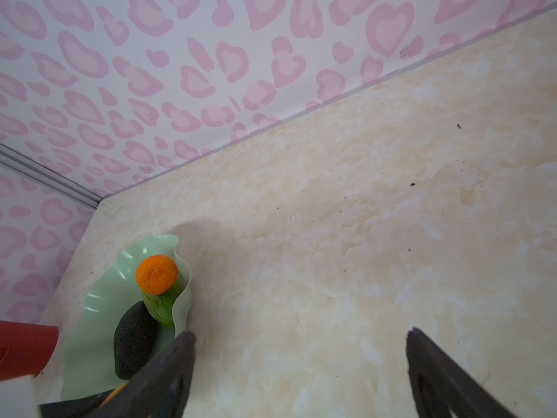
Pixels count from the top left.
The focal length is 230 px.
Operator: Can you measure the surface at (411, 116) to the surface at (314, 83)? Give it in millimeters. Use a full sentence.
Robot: The distance from the surface at (411, 116) to the surface at (314, 83) is 197 millimetres.
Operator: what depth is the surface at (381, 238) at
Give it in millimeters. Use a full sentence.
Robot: Measured from the camera, the surface at (381, 238) is 271 millimetres away.
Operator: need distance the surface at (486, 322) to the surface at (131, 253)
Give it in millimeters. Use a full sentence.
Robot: The estimated distance from the surface at (131, 253) to the surface at (486, 322) is 487 millimetres.
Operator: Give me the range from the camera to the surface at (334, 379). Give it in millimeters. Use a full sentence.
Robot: Seen from the camera, the surface at (334, 379) lies at a depth of 232 millimetres.
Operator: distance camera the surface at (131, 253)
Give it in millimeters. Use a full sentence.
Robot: The camera is separated from the surface at (131, 253) by 419 millimetres.
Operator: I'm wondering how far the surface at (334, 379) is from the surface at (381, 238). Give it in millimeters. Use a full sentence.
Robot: Between the surface at (381, 238) and the surface at (334, 379), the distance is 150 millimetres.
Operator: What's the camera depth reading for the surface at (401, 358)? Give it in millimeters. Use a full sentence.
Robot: The surface at (401, 358) appears at a camera distance of 211 millimetres.
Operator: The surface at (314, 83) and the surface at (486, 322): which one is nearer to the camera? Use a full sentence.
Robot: Out of the surface at (314, 83) and the surface at (486, 322), closest to the camera is the surface at (486, 322).
